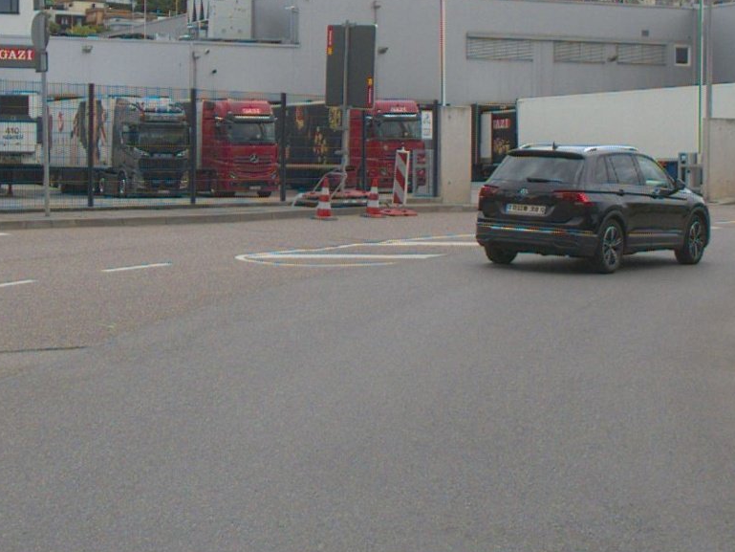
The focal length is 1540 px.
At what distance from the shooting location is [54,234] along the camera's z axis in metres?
22.4

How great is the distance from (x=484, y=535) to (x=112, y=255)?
1346 cm

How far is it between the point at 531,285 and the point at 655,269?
385cm

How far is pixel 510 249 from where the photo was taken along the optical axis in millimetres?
20904

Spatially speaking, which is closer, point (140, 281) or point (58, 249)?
point (140, 281)

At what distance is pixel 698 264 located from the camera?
22529mm

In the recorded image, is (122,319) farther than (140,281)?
No

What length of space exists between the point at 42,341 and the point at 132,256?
26.1ft

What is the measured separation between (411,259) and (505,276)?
221 centimetres

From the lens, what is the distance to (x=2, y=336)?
39.0ft

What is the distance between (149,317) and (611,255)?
891 cm

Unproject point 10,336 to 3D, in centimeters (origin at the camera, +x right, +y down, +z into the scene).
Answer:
(-282, 46, 1203)

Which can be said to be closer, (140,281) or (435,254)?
(140,281)

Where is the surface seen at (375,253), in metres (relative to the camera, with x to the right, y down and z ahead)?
(0.10, -0.30, 21.80)

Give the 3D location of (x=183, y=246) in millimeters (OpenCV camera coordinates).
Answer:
(-2571, -390, 21568)

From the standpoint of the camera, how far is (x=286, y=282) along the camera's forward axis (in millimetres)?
17210

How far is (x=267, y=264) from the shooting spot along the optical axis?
1943cm

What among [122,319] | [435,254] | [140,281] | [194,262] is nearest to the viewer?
[122,319]

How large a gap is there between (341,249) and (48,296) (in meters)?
8.30

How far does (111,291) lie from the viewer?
15532 millimetres

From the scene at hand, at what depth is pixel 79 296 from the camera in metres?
14.9

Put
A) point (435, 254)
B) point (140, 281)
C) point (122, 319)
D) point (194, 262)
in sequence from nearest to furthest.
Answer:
point (122, 319), point (140, 281), point (194, 262), point (435, 254)

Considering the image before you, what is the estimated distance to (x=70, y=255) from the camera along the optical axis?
63.4ft
